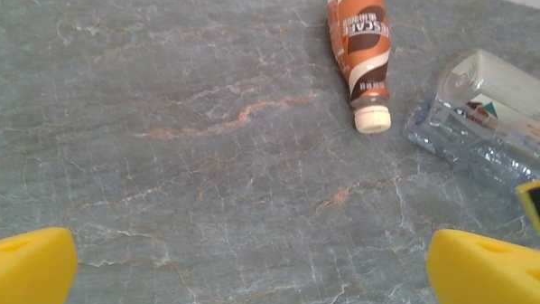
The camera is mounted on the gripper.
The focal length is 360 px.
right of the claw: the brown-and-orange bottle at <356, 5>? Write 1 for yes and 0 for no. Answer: 1
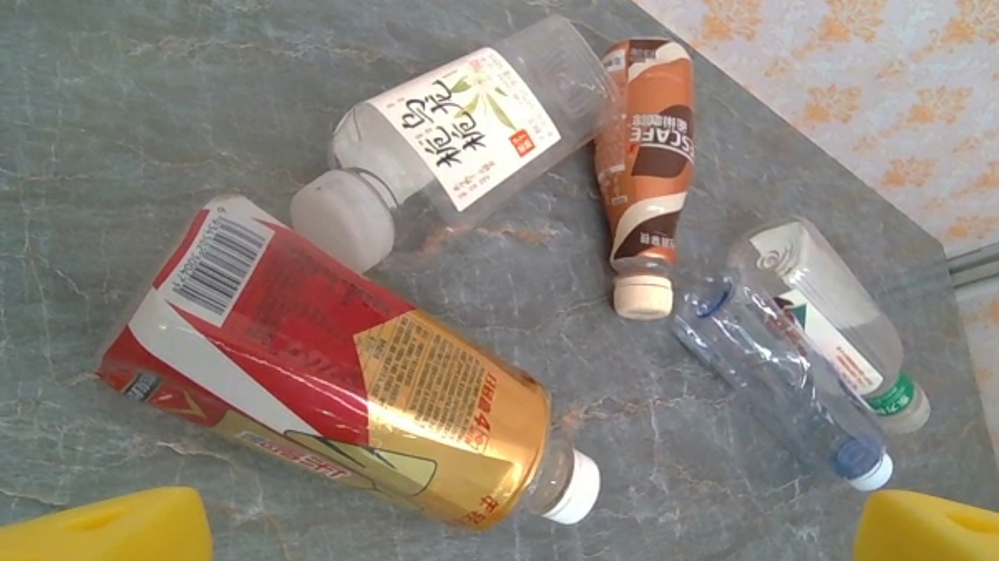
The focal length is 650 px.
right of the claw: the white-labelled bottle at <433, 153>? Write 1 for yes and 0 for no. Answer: 0
